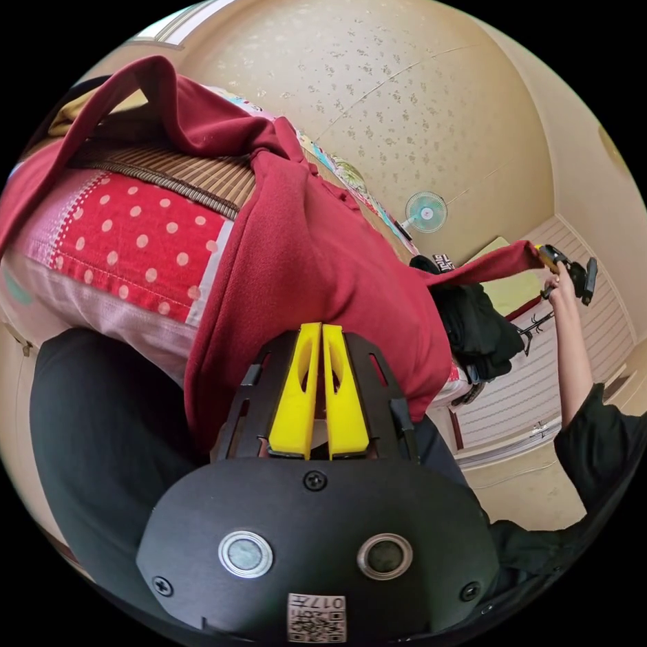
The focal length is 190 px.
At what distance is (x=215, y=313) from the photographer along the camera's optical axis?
0.483 ft

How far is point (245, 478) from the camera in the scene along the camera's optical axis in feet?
0.145

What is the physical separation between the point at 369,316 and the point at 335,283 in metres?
0.078

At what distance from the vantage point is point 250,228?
0.521ft

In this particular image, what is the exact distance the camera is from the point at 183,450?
0.159 metres

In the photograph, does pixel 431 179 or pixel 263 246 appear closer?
pixel 263 246

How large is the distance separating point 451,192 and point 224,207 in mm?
2781

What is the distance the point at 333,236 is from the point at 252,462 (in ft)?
0.951

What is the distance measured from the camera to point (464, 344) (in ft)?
2.301

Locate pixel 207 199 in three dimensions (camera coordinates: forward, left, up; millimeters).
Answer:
(151, 115, 124)

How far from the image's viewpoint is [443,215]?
67.80 inches

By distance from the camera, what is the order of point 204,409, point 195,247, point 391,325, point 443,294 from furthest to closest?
point 443,294, point 391,325, point 204,409, point 195,247

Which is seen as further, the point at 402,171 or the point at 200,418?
the point at 402,171

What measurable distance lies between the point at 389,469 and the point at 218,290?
0.525 feet

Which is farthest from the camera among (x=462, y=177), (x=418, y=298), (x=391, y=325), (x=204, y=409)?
(x=462, y=177)

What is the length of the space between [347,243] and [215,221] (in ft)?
0.683

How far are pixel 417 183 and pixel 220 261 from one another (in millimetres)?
2567

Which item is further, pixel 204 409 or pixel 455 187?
pixel 455 187

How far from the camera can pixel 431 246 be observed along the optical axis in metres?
2.408

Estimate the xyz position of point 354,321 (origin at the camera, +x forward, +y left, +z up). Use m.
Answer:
(0.267, -0.043, 0.002)

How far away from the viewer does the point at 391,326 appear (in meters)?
0.312

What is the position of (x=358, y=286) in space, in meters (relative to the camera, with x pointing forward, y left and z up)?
(0.264, -0.049, 0.051)

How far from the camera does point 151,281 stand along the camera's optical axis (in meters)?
0.118
